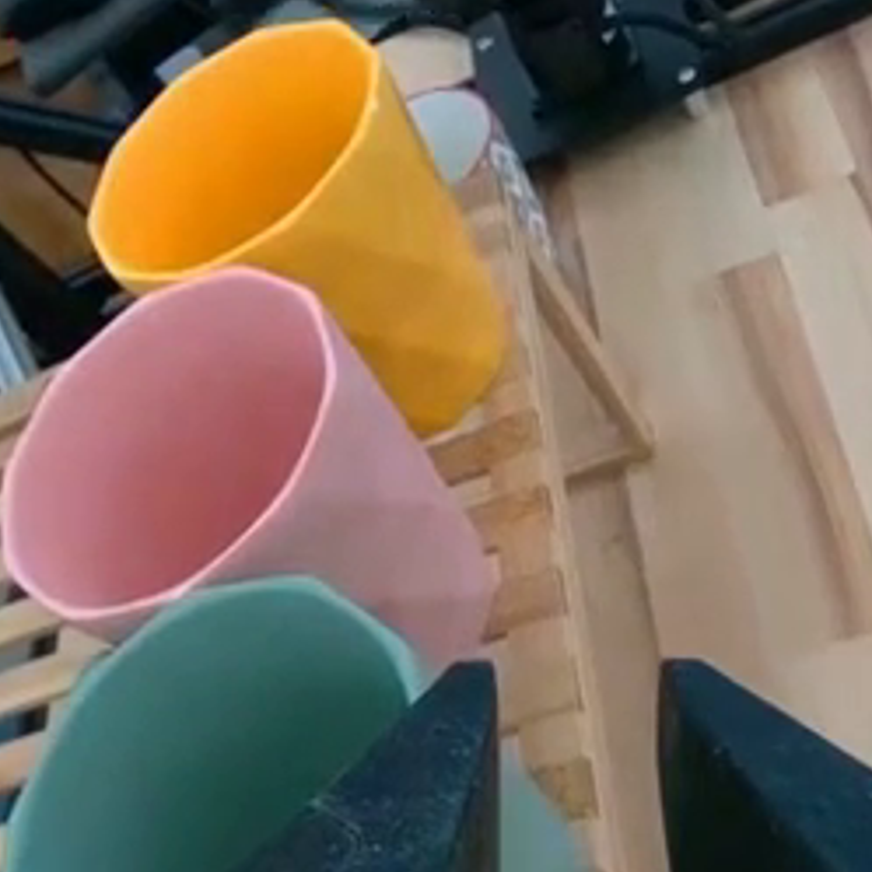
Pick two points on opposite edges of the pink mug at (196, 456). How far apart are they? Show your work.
Real size: about 9.7 cm
Opposite edges: (24, 438), (441, 483)
Apparent size = sqrt((441 - 24)^2 + (483 - 438)^2) = 419 px
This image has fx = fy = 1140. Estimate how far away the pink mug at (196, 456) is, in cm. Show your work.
Distance from the camera = focal length * real size / apparent size = 1140 * 9.7 / 419 = 26.4 cm
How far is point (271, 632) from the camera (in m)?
0.217
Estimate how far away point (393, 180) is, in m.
0.283
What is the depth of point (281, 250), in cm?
26.7
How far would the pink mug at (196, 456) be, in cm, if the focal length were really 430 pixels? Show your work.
Distance from the camera = focal length * real size / apparent size = 430 * 9.7 / 419 = 10.0 cm
